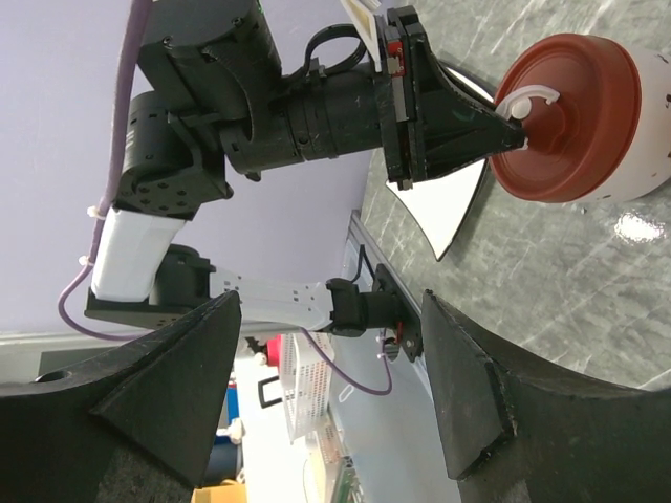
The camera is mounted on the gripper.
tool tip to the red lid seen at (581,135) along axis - 143 millimeters
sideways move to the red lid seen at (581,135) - 157 millimeters right
